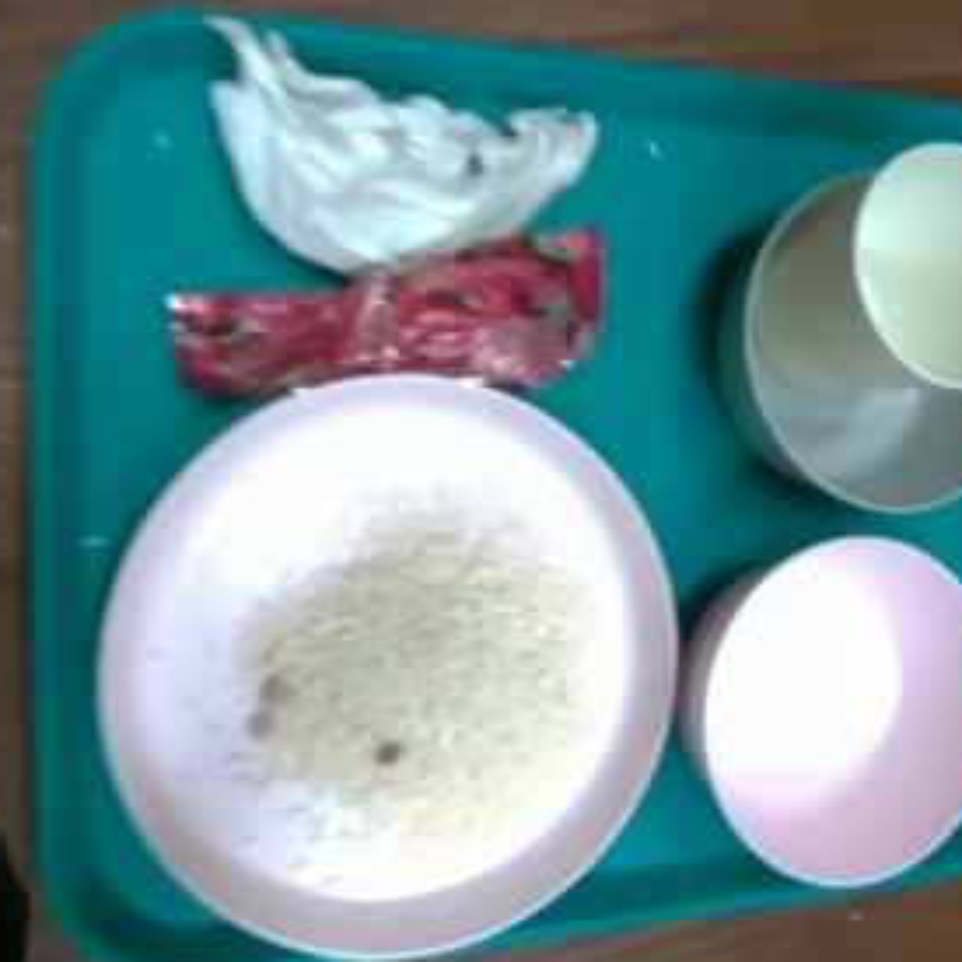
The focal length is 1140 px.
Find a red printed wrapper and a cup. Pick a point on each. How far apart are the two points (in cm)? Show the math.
Red printed wrapper: pixel (477, 313), depth ≈ 37.0 cm
Cup: pixel (904, 299), depth ≈ 35.2 cm
Offset in the image plane ≈ 13.4 cm
Depth offset = 37.0 - 35.2 = 1.8 cm
Distance = sqrt(offset in the image plane^2 + depth offset^2) = sqrt(13.4^2 + 1.8^2) = 13.5 cm
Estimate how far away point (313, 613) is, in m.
0.366
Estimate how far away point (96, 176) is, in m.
0.351
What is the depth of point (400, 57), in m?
0.373
